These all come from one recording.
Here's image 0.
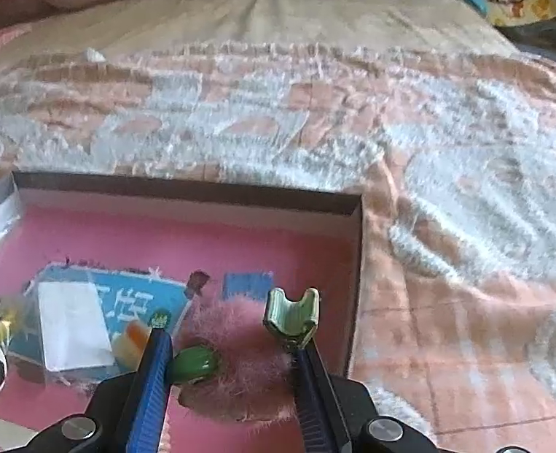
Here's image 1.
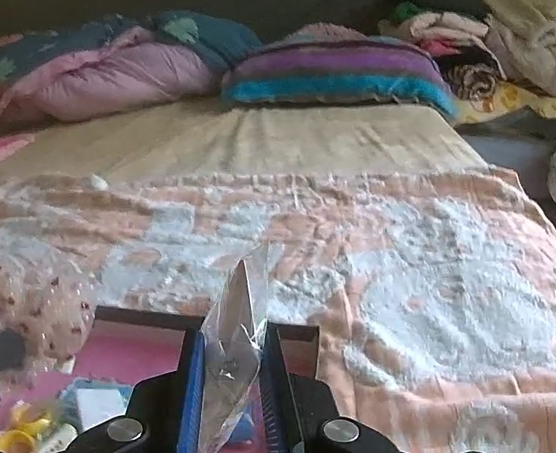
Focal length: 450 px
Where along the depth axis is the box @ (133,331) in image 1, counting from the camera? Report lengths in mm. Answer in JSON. {"answer_mm": 414}
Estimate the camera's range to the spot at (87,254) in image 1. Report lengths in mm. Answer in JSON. {"answer_mm": 565}
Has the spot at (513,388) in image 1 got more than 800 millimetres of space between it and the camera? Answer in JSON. {"answer": false}
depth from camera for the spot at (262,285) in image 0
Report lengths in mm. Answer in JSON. {"answer_mm": 246}
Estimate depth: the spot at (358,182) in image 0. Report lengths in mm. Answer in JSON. {"answer_mm": 363}
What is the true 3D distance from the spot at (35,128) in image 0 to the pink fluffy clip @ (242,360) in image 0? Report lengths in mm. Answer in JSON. {"answer_mm": 482}
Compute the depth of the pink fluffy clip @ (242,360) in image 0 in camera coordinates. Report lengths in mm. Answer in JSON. {"answer_mm": 113}
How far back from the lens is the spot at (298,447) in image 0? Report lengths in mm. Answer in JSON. {"answer_mm": 196}
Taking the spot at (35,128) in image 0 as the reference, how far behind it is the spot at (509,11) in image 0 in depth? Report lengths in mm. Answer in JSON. {"answer_mm": 715}
